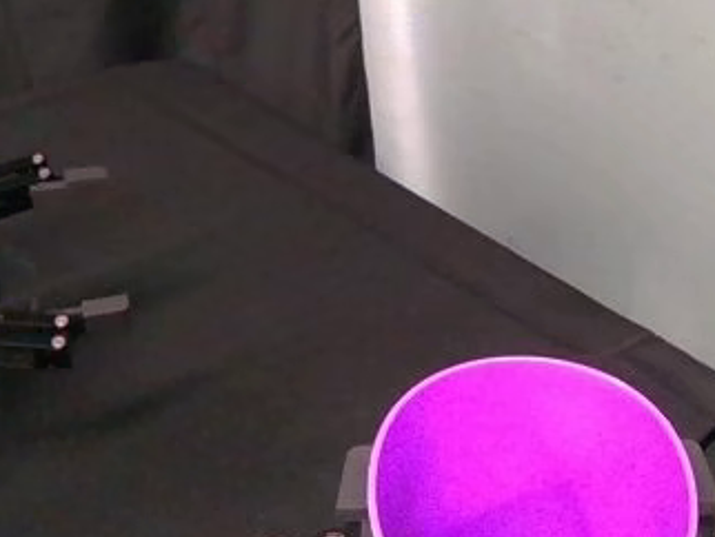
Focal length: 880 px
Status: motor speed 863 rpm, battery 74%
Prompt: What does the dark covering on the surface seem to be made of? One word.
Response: Fabric

Prompt: Is the purple cup @ (x=527, y=511) further back in the scene than point (x=227, y=500)? Format: JSON
Response: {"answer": false}

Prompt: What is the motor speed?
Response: 863 rpm

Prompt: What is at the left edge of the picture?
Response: a black robotic gripper

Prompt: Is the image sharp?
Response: No, it looks somewhat soft and grainy.

